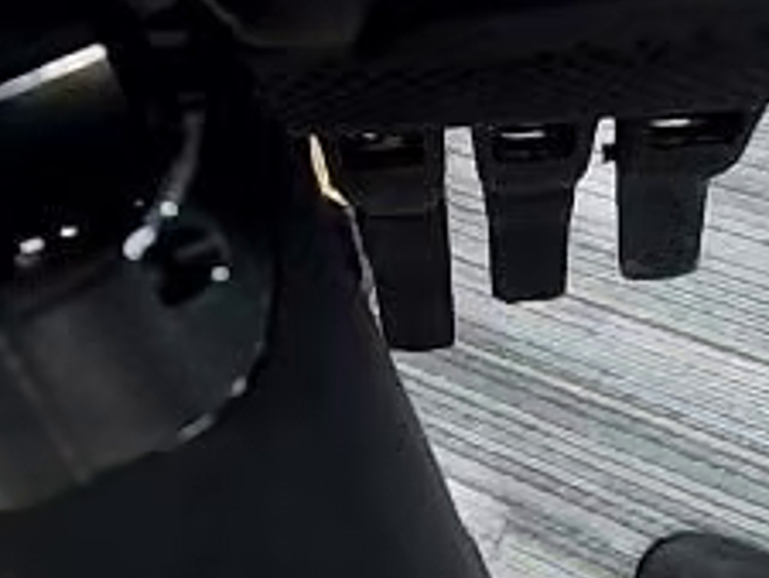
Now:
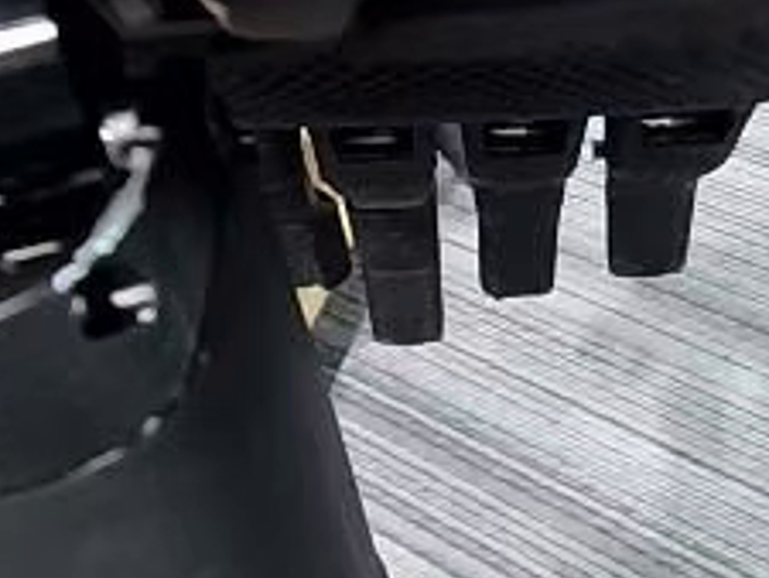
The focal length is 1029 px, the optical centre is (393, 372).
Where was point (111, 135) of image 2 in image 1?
moved
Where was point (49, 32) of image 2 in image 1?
moved
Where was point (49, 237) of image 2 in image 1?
on the gripper
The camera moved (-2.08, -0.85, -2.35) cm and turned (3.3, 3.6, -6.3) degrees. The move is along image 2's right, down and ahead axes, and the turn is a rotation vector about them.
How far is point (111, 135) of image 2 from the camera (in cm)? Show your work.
Match in image 1: it moved, so can't triangulate
Estimated depth ≈ 5.8 cm
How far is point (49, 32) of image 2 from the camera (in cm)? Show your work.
Match in image 1: it moved, so can't triangulate
Estimated depth ≈ 5.4 cm
